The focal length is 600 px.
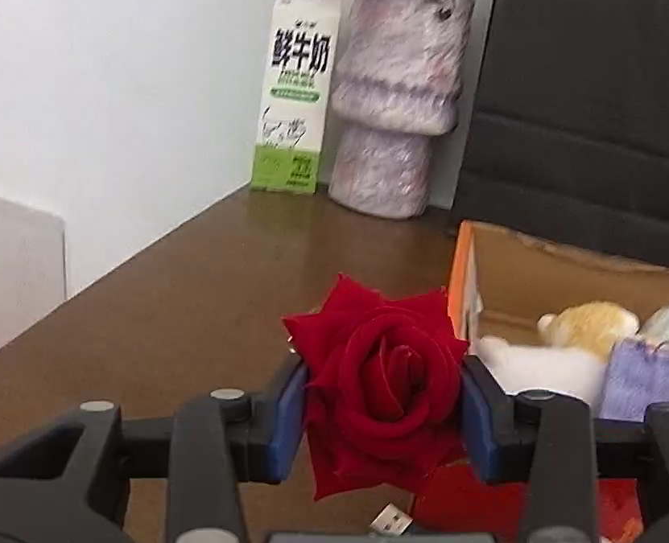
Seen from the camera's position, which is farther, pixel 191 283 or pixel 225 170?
pixel 225 170

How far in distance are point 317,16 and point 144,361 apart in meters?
0.42

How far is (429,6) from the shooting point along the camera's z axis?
0.53 metres

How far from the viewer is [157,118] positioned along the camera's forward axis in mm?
785

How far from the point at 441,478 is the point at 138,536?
125 mm

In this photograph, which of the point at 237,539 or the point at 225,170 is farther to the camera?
the point at 225,170

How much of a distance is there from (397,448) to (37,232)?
939mm

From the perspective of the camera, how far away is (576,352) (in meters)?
0.30

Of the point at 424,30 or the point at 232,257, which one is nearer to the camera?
the point at 232,257

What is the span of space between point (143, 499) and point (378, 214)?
442 mm

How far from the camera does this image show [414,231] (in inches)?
23.98

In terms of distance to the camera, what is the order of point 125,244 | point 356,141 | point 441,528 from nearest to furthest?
point 441,528 < point 356,141 < point 125,244

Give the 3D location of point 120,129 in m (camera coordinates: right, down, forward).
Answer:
(-0.310, -0.198, 0.807)

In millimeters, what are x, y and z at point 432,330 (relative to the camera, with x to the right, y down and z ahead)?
(23, 14, 139)

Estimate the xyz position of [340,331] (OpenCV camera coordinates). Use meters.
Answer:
(0.001, 0.014, 0.142)

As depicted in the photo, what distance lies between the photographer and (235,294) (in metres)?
0.43

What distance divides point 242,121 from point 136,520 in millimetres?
604

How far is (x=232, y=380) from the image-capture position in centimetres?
33.4

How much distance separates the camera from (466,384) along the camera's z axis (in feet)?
0.41

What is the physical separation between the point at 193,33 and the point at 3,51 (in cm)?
36.7

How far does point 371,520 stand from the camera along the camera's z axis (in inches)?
9.89

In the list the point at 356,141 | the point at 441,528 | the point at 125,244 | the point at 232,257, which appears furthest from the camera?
the point at 125,244

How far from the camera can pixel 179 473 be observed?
0.08 metres
